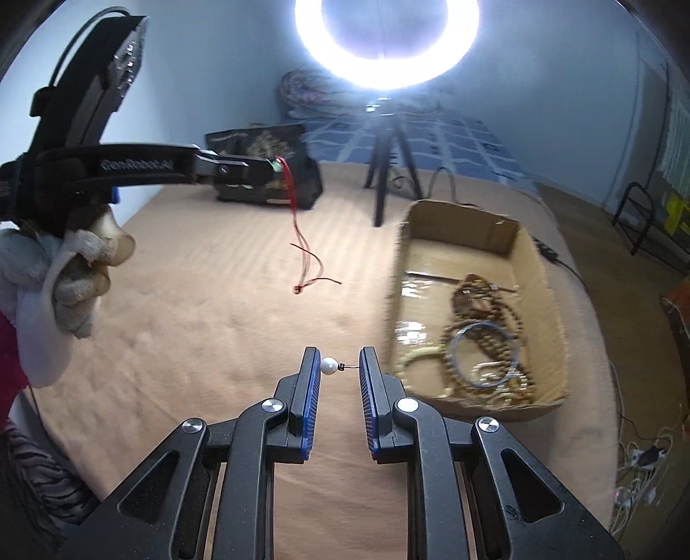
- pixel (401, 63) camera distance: 10.1 in
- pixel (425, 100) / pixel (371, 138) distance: 15.4 in
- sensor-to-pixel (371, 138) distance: 30.1 in
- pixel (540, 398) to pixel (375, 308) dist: 8.1 in
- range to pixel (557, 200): 45.1 in
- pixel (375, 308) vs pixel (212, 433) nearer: pixel (212, 433)
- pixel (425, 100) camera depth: 33.6 in
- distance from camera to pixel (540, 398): 7.1 in
